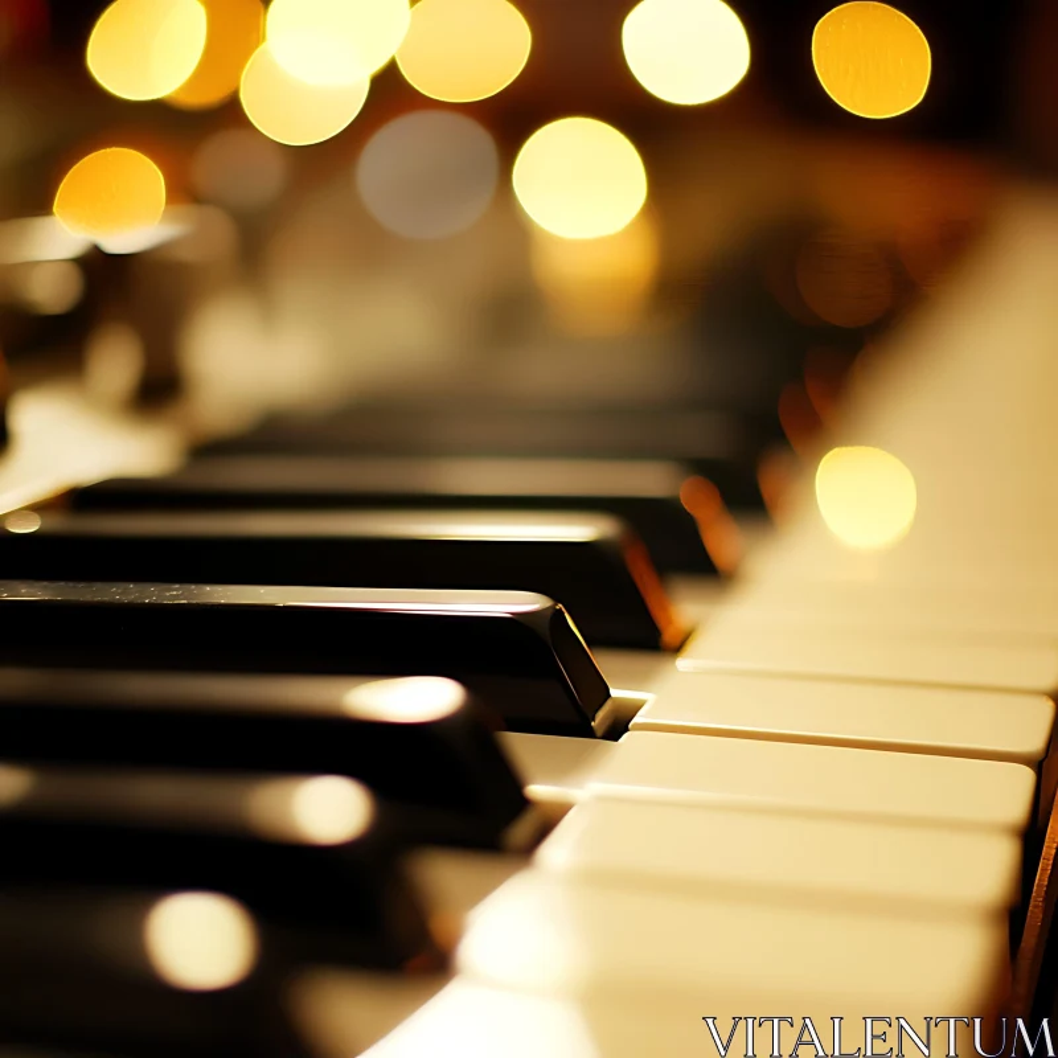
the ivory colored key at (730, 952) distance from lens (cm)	17
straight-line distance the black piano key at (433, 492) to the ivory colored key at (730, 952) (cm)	10
